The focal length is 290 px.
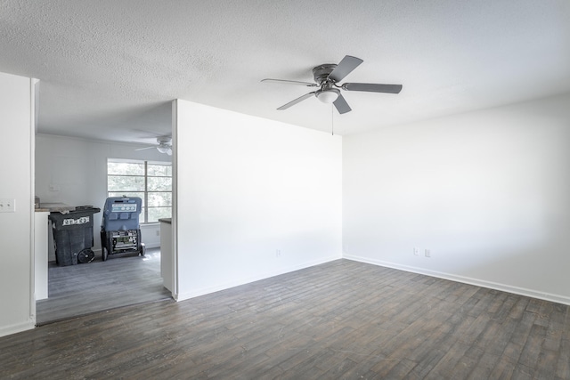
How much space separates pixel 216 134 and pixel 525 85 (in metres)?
3.48

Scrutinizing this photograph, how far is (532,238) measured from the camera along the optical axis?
3486 millimetres

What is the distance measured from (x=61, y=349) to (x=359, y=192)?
4509 millimetres

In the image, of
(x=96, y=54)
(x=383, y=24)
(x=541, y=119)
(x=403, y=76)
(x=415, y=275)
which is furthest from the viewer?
(x=415, y=275)

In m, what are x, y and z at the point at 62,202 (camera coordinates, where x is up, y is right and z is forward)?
(-0.24, -4.34, 5.61)

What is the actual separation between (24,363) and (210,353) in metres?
1.35

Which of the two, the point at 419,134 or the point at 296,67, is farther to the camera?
the point at 419,134

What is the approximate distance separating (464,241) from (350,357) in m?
2.76

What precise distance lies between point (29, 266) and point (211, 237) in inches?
69.3

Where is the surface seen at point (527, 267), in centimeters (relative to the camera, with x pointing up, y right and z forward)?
(-94, 296, 350)

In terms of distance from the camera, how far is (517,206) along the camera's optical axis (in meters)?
3.60

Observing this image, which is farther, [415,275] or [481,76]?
[415,275]

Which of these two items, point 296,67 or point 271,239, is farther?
point 271,239

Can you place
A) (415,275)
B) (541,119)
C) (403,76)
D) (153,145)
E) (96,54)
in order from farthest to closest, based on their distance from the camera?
(153,145), (415,275), (541,119), (403,76), (96,54)

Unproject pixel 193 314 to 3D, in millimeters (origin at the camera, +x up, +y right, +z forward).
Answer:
(-1296, -949, 2988)

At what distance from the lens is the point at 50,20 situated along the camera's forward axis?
182 cm

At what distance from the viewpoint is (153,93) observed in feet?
10.4

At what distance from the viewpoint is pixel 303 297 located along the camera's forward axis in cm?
348

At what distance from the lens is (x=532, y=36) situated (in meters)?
2.03

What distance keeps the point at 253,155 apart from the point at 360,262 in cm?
274

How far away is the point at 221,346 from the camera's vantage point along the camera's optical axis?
2375 millimetres

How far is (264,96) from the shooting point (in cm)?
327

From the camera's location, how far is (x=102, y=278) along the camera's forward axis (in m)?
4.23
